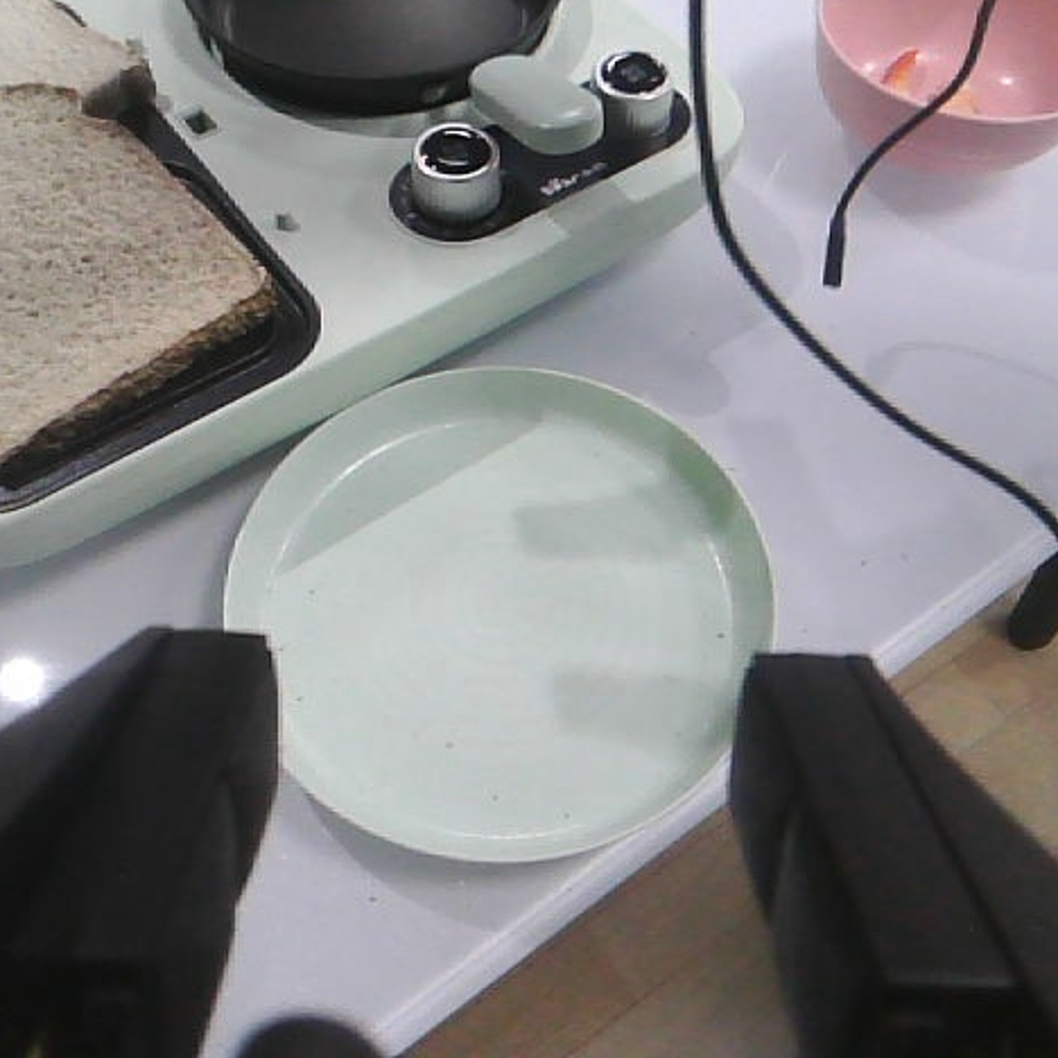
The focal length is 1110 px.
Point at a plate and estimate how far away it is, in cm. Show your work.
Location: (500, 573)
Endpoints: (412, 381), (602, 844)
Span in pixels = √((602 − 412)² + (844 − 381)²) = 500 px
Actual span ≈ 17.9 cm
Depth = focal length × actual span / span in pixels = 1110 × 17.9 / 500 = 39.7 cm
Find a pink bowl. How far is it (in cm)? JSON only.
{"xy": [1052, 57], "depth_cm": 52.0}
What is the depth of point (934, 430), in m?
0.440
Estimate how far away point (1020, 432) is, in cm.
44.0
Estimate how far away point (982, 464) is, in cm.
42.6
